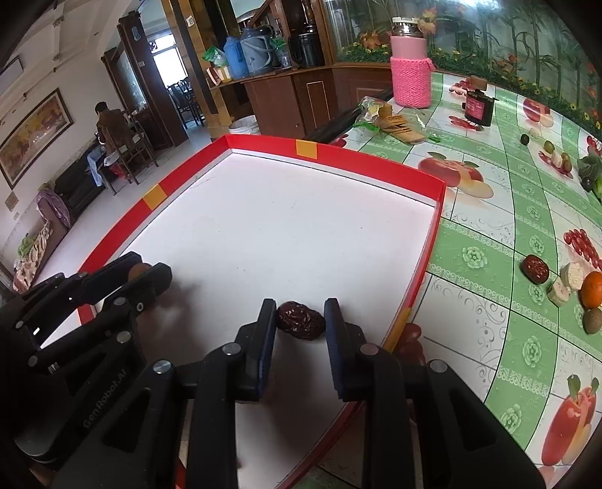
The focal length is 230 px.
Prompt: By what amount is the pink knitted sleeve at (410, 81) deeper than the green fruit-print tablecloth at (489, 233) in centimeters? Just the number.
Response: 14.9

Prompt: From this vantage point, how far off is the surface at (190, 298) in centimeters? Just the number.
Response: 15.4

Prompt: How far is the dark red date at (301, 325) from me, looking through this camera in centimeters? Just the number.
Response: 11.0

